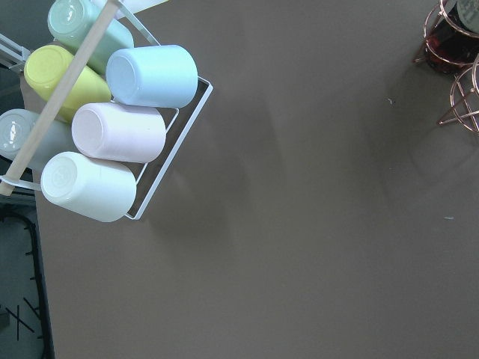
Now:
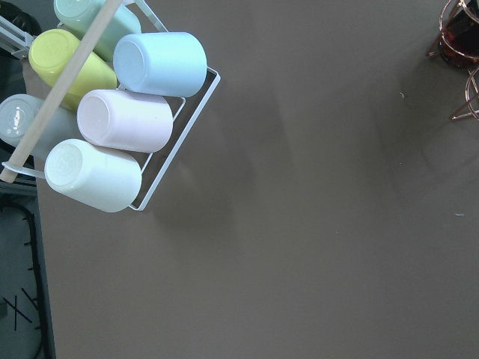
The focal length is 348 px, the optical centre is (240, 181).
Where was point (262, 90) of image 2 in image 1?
[253, 99]
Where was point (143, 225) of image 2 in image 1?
[139, 234]
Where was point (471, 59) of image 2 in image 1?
[456, 65]
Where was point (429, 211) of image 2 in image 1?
[419, 214]
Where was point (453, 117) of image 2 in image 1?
[441, 122]
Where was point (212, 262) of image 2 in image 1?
[208, 268]
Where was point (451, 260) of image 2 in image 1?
[442, 263]
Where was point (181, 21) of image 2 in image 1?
[174, 33]
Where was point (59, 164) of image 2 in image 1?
[55, 177]
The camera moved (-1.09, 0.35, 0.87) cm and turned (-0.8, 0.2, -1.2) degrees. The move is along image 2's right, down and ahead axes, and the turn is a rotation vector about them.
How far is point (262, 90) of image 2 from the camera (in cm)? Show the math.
Match in image 1: (253, 99)
Lens distortion: small
Without the rotation = (253, 99) rotated by (0.8, -0.2, 1.2) degrees = (254, 94)
Shift in x = 254 - 262 = -8 px, too small to triangulate
Estimated depth ~ 49.4 cm
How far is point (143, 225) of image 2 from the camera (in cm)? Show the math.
Match in image 1: (139, 234)
Lens distortion: small
Without the rotation = (139, 234) rotated by (0.8, -0.2, 1.2) degrees = (137, 227)
Shift in x = 137 - 143 = -6 px, too small to triangulate
Estimated depth ~ 50.6 cm
